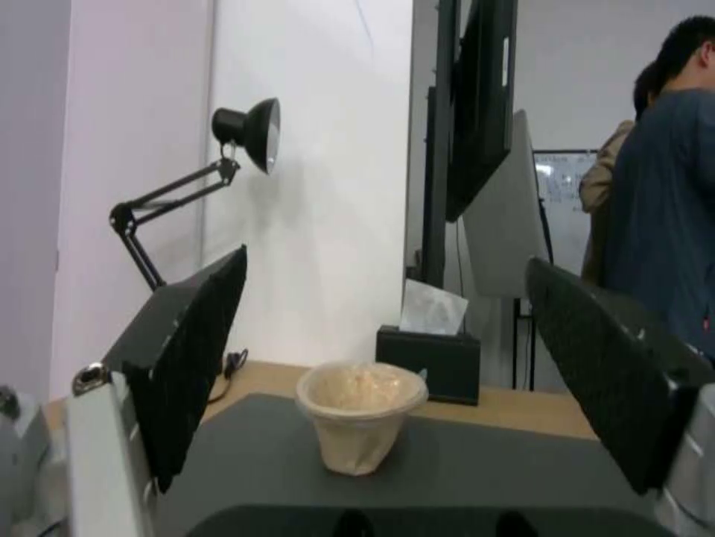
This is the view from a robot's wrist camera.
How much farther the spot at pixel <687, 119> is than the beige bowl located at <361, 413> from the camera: 0.74 metres.
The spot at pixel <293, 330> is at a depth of 0.93 metres.
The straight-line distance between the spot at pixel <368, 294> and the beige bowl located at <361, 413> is 0.54 metres.
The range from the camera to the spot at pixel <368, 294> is 0.89 metres.
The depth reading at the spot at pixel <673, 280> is 1.13 metres.
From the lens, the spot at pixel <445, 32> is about 0.98 metres away.
